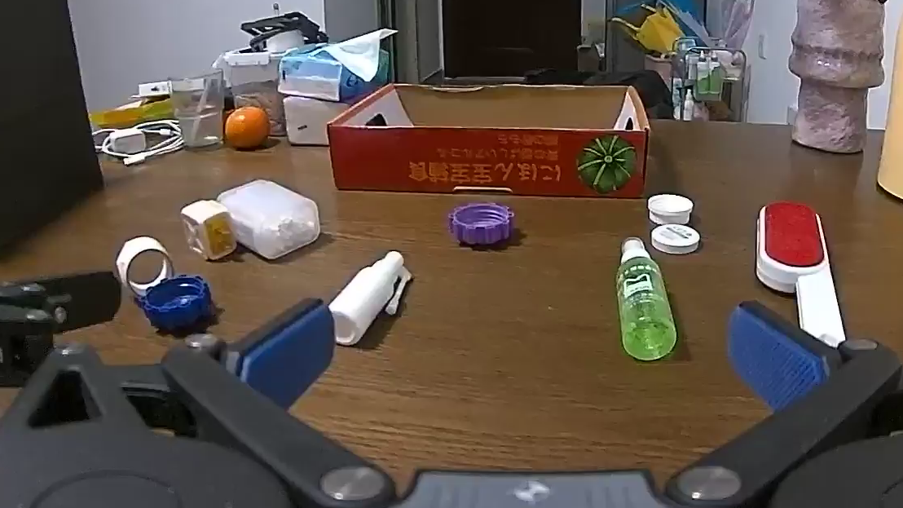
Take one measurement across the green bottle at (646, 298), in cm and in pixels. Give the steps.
Physical span ≈ 3.3 cm
Edges: (617, 302), (669, 296)
Span in the image = √((669 − 617)² + (302 − 296)²) = 52 px
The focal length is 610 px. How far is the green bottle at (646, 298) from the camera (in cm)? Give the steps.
Depth = focal length × physical span / span in the image = 610 × 3.3 / 52 = 38.7 cm
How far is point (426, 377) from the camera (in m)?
0.338
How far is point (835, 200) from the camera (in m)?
0.589
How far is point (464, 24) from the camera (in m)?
5.061
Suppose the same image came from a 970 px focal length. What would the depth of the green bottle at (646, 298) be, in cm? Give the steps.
Depth = focal length × physical span / span in the image = 970 × 3.3 / 52 = 61.6 cm
